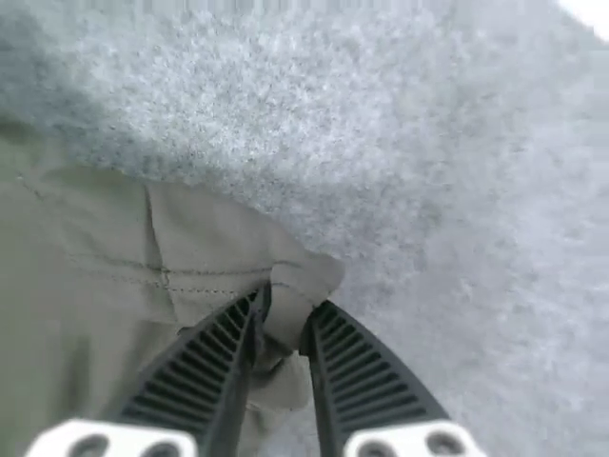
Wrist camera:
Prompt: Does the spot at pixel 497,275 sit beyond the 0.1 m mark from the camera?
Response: yes

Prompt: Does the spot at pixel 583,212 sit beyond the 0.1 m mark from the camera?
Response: yes

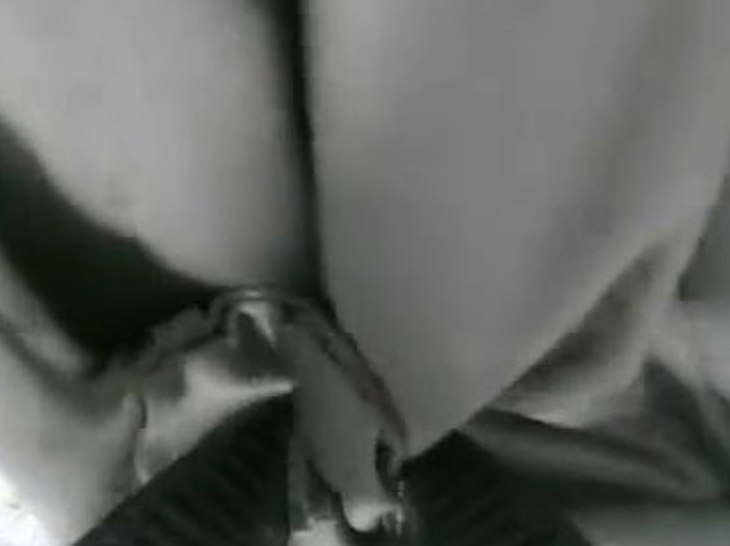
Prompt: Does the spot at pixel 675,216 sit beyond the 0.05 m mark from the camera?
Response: yes

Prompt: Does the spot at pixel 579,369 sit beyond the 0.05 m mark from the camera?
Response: yes

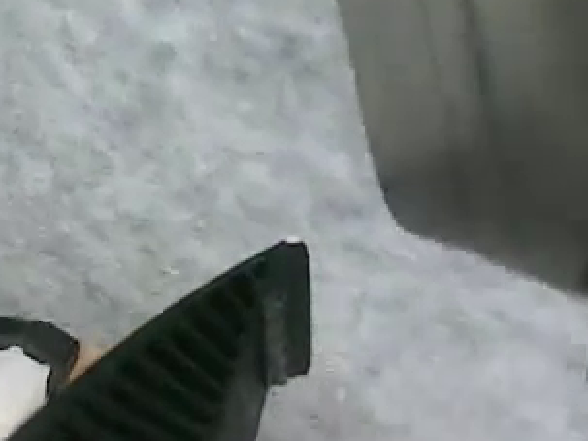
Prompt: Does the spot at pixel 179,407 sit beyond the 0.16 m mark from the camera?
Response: no

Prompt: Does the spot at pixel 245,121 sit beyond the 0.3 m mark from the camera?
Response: no

